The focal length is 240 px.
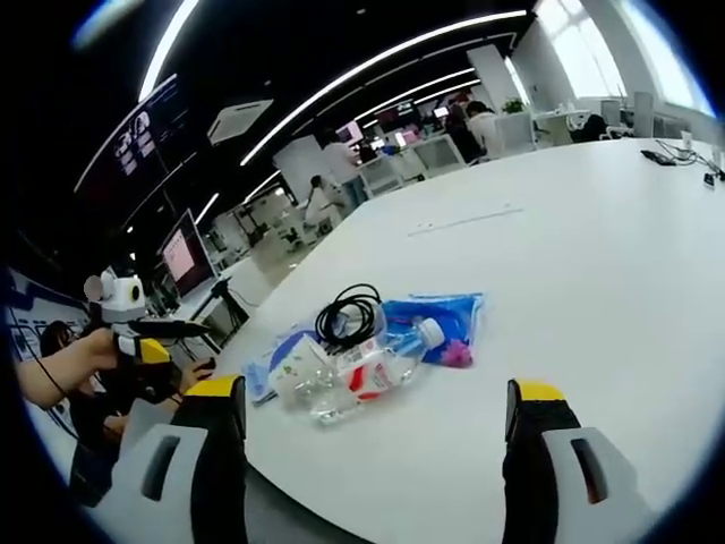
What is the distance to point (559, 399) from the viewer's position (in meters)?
0.062

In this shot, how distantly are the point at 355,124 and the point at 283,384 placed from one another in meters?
3.721

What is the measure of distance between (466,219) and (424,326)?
0.357 meters

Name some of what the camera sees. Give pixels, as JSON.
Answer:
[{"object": "counter", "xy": [589, 249]}]

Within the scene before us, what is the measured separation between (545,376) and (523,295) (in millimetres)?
120

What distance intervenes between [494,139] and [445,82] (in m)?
4.493

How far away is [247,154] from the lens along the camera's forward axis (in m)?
4.282

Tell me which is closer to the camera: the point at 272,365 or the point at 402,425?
the point at 402,425

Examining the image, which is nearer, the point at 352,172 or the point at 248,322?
the point at 248,322

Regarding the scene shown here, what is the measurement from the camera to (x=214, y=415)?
0.063m

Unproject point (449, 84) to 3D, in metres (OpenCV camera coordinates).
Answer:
(1.845, -4.711, 4.259)

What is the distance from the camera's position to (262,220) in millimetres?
5087

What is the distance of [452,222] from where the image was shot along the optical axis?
1.749 feet

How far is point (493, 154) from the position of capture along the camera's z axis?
176.5 cm

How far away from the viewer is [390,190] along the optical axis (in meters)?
3.147

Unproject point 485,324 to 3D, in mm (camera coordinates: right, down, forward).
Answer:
(132, 58, 258)

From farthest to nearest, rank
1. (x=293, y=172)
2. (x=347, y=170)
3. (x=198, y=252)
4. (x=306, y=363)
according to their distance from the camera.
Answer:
1. (x=293, y=172)
2. (x=347, y=170)
3. (x=198, y=252)
4. (x=306, y=363)

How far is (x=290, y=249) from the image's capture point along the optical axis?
5.009m
